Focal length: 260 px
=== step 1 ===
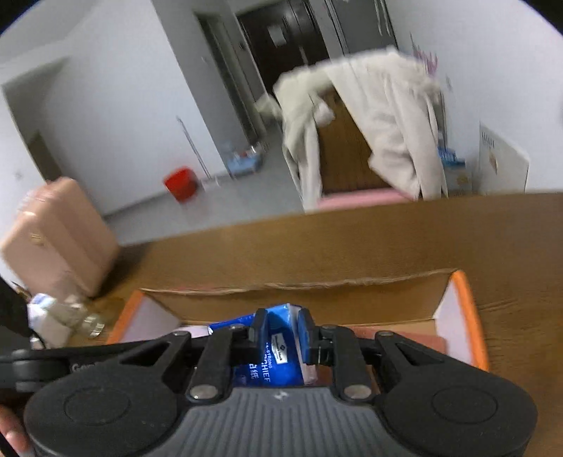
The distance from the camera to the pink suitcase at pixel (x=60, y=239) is 35 cm.
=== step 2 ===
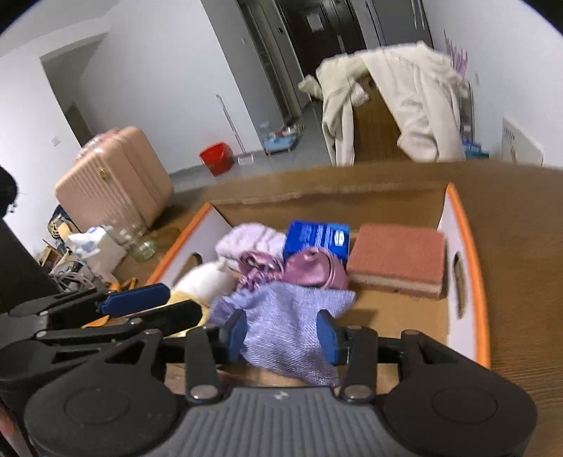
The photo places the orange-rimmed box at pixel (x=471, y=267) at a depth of 17 cm.
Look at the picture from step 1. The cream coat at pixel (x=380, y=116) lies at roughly 68 cm from the camera.
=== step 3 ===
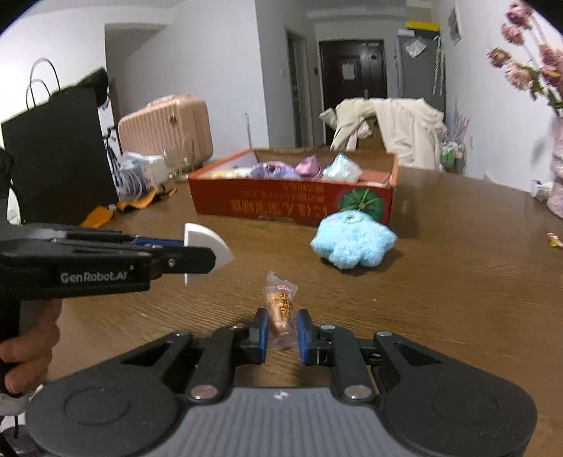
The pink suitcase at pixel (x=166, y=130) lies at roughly 67 cm from the camera.
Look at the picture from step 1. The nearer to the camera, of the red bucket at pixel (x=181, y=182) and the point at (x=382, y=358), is the point at (x=382, y=358).
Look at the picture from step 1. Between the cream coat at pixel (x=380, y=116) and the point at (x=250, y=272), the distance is 65 cm.
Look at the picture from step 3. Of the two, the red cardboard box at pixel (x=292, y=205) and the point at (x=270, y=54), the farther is the point at (x=270, y=54).
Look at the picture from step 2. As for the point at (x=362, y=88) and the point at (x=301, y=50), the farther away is the point at (x=301, y=50).
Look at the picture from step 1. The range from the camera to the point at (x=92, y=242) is 43 cm.
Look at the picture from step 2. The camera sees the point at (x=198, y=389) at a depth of 6 cm.
